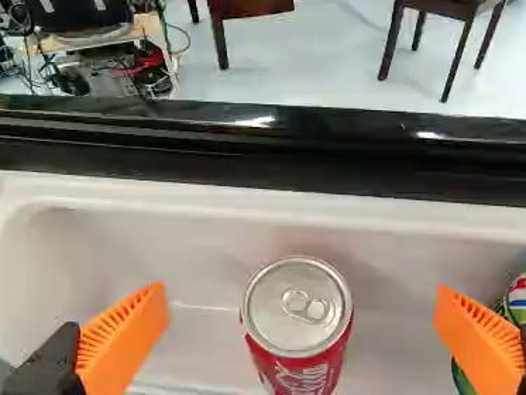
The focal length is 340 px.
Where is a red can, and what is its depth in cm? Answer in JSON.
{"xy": [296, 308], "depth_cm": 16.3}
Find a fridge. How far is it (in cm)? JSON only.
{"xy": [92, 199], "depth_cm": 16.1}
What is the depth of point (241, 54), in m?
1.97
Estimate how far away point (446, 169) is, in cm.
13.9
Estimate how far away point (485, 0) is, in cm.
140.0
